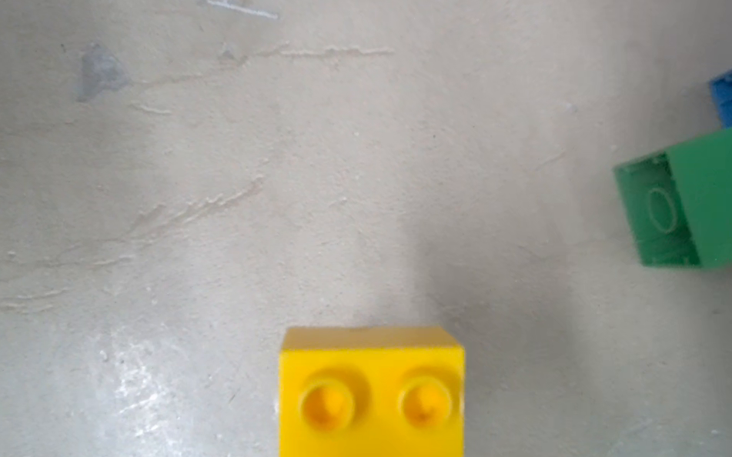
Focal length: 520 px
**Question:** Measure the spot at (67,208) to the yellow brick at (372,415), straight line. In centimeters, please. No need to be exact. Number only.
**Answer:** 13

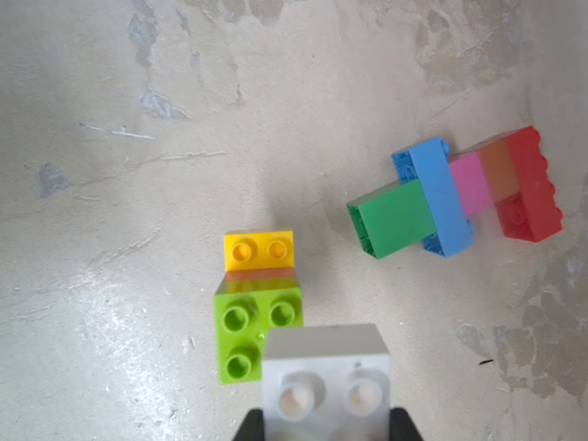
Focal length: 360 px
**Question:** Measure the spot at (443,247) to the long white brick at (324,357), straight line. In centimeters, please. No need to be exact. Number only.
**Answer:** 15

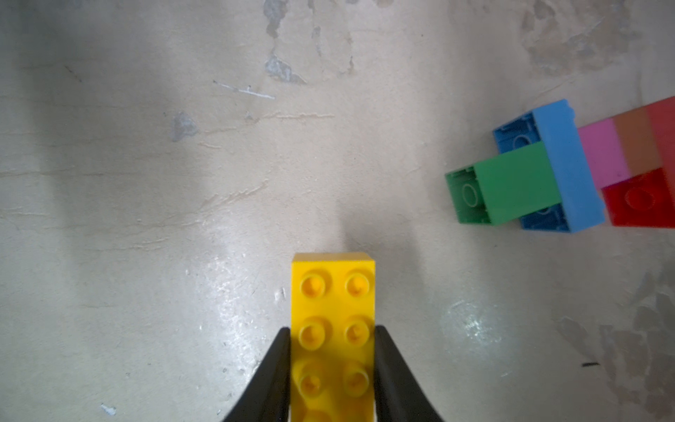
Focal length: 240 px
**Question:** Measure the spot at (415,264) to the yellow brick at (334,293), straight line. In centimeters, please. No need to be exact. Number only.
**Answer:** 8

